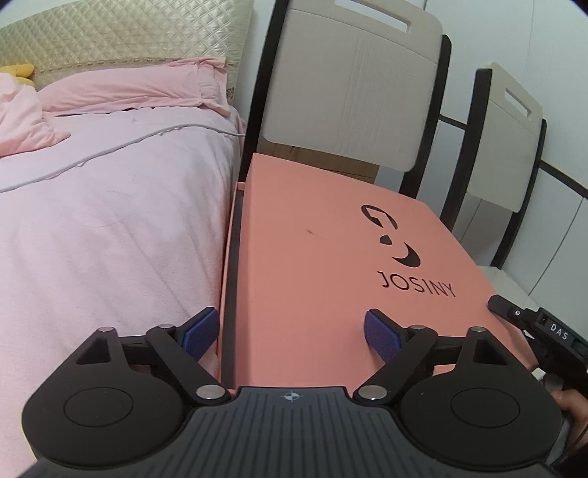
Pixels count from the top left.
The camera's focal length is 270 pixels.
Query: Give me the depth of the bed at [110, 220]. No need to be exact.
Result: Close to 151 mm.
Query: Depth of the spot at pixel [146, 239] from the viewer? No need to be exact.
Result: It's roughly 159 mm from the lens.
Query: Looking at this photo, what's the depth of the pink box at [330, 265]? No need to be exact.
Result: The camera is 188 mm from the pink box at [330, 265].
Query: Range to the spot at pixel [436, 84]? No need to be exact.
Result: Around 393 mm.
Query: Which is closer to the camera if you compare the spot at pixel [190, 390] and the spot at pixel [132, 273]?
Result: Should be the spot at pixel [190, 390].
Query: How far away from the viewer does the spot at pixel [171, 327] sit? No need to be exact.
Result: 97 mm, roughly.
